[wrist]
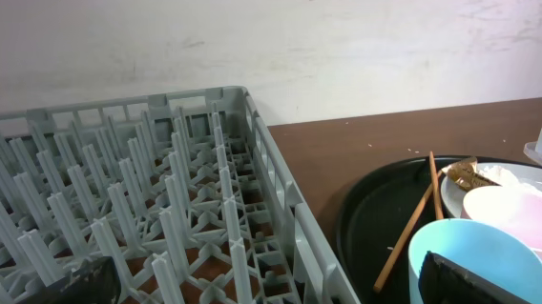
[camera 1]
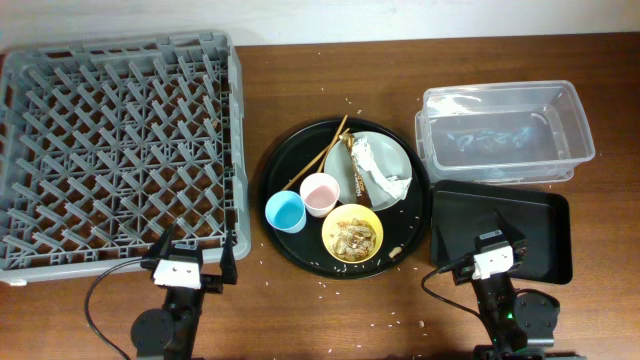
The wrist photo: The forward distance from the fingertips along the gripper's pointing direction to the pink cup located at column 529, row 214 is 14.1 cm.
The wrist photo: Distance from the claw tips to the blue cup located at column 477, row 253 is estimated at 20.6 cm.
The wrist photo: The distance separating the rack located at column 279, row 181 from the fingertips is 20.0 cm.
